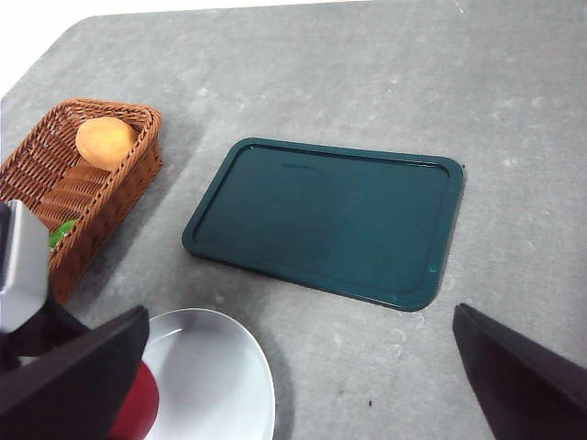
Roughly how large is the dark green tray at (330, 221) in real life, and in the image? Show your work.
Actual size ≈ 26.9 cm
Edge pixels: (212, 181), (452, 241)
Apparent size = √((452 − 212)² + (241 − 181)²) = 247 px
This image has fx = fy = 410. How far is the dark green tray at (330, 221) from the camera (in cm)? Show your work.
Depth = focal length × actual size ÷ apparent size = 410 × 26.9 ÷ 247 = 44.7 cm
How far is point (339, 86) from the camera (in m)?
0.526
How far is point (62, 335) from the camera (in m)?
0.238
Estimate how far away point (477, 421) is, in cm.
29.4
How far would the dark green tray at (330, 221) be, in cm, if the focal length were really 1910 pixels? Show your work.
Depth = focal length × actual size ÷ apparent size = 1910 × 26.9 ÷ 247 = 208.0 cm
